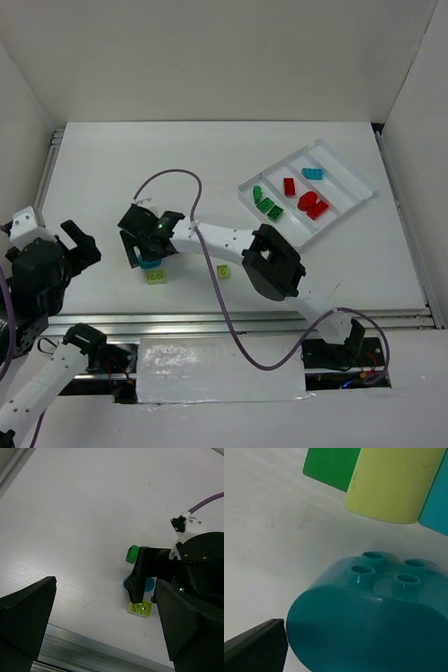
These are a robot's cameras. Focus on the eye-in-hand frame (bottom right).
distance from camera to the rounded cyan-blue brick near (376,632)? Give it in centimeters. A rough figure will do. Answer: 13cm.
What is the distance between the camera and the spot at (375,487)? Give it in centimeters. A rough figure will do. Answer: 10cm.
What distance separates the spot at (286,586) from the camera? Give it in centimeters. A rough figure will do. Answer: 18cm.
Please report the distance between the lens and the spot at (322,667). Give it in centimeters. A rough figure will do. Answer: 15cm.
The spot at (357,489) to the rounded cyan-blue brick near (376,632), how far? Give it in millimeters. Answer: 51mm.
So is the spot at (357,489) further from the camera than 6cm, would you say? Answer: Yes.
